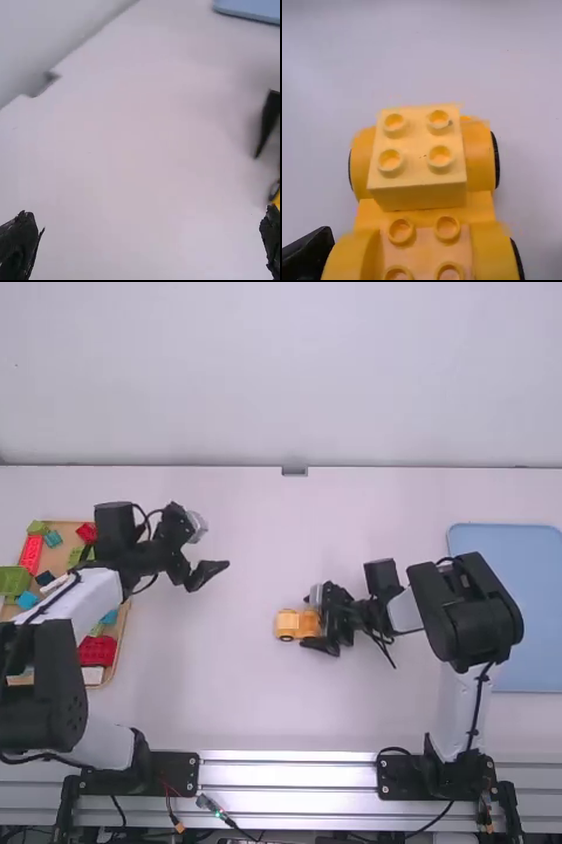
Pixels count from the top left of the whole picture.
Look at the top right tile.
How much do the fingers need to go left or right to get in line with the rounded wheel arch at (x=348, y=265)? 3.0 centimeters left
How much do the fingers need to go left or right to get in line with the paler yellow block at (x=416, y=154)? 1.3 centimeters left
